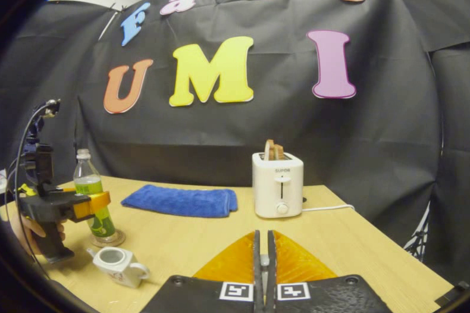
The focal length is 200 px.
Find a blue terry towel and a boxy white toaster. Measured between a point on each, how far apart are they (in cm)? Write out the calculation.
Blue terry towel: at (172, 201), depth ≈ 56.7 cm
Boxy white toaster: at (278, 174), depth ≈ 48.1 cm
Difference across the image ≈ 34.2 cm
Depth difference = 56.7 − 48.1 = 8.6 cm
Straight-line distance = √(difference across the image² + depth difference²) = √(34.2² + 8.6²) = 35.3 cm
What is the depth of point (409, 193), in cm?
60.8
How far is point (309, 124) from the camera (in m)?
0.68
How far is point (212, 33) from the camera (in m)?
0.67
